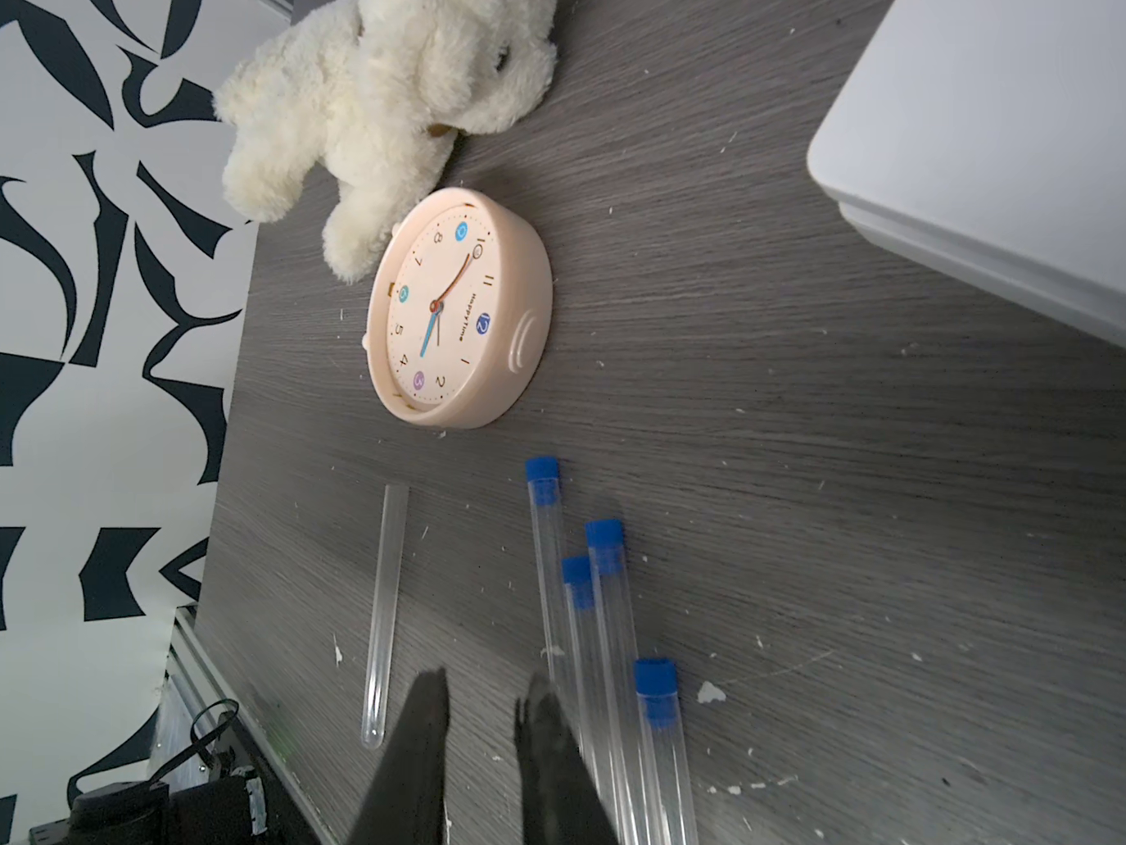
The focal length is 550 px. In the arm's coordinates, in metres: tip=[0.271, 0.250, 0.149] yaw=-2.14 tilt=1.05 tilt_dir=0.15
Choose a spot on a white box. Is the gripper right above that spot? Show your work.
White box: at (1105, 145)
Spot straight below the gripper: (813, 626)
Offset right in the picture ≈ 0.086 m
Offset up in the picture ≈ 0.095 m
Picture right, in the arm's axes = (cos(yaw), sin(yaw)) = (cos(-2.14), sin(-2.14)) = (-0.539, -0.842)
Picture up, in the arm's axes = (-sin(yaw), cos(yaw)) = (0.842, -0.539)
Move = offset right × picture right + offset up × picture up = 0.086 × (-0.539, -0.842) + 0.095 × (0.842, -0.539) = (0.034, -0.124) m
Target = tip + move = (0.271, 0.250) + (0.034, -0.124) = (0.305, 0.126) m
Length of the move = √(0.034² + (-0.124)²) = 0.129 m
Lined up (within 0.02 m)? 0.129 ≥ 0.02, so no
